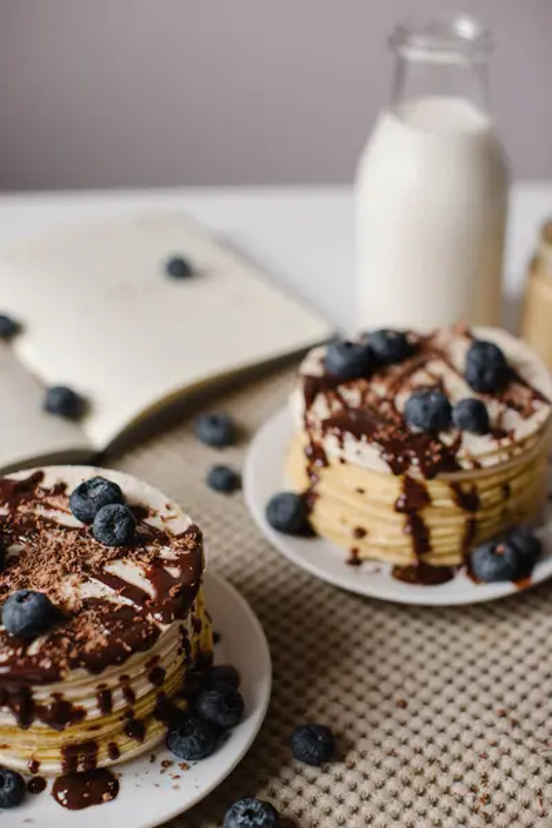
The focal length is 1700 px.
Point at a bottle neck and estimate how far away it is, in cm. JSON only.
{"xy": [442, 60], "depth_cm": 87.2}
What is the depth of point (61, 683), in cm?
65.1
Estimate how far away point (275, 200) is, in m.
1.077
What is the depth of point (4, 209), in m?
1.050
